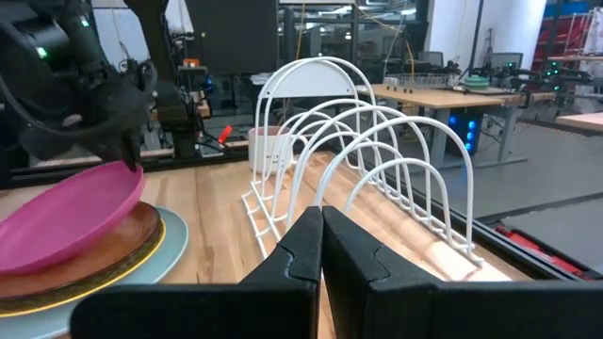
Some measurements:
> what depth is the pink plate located at (65, 221) at
(A) 41 cm (B) 24 cm
A
> How far is pixel (478, 94) from me, looking through this camera?
(A) 64 cm (B) 137 cm (C) 293 cm (D) 30 cm
C
> Nearer to camera: pixel (135, 116), or pixel (94, 287)?
(A) pixel (135, 116) (B) pixel (94, 287)
B
> camera to pixel (545, 123) distance pls
(A) 168 cm (B) 269 cm (C) 105 cm (D) 431 cm
D
> How far is pixel (94, 287) located from the pink plate located at (65, 221)?
(A) 8 cm (B) 58 cm (C) 30 cm (D) 16 cm
D
